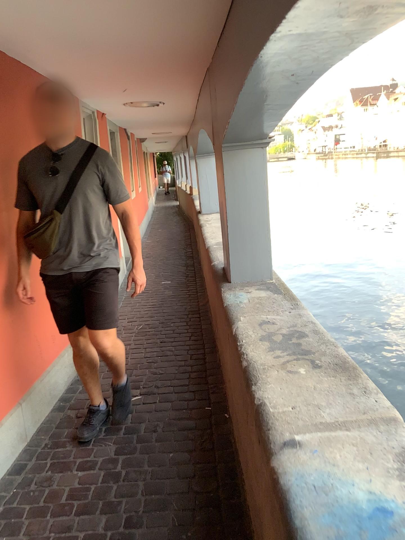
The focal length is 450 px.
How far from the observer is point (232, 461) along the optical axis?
2.11 m

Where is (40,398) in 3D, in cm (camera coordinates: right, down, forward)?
(-91, 73, 251)

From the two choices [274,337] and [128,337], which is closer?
[274,337]

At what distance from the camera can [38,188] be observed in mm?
2127

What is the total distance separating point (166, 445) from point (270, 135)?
174cm

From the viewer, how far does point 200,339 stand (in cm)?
351

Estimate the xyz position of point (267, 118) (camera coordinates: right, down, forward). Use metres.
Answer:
(0.30, -0.70, 2.11)

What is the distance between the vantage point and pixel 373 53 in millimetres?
1255

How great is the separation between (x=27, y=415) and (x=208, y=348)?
1378mm

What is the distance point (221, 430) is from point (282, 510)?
1.34 m

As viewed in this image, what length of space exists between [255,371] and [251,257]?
3.97 ft

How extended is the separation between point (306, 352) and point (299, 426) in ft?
1.72

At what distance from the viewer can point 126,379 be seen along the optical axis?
2.94m

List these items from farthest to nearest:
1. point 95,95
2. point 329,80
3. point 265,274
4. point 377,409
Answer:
point 95,95 → point 265,274 → point 329,80 → point 377,409

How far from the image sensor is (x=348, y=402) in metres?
1.42

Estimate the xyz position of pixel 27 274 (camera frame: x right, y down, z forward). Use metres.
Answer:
(-0.95, 0.03, 2.43)

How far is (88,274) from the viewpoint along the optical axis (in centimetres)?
218

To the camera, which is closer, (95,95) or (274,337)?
(274,337)

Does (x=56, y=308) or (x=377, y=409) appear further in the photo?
(x=56, y=308)

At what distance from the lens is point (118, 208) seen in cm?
226

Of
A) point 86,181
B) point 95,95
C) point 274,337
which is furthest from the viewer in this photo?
point 95,95

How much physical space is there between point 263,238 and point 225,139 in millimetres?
644

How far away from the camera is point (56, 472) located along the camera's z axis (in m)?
2.11
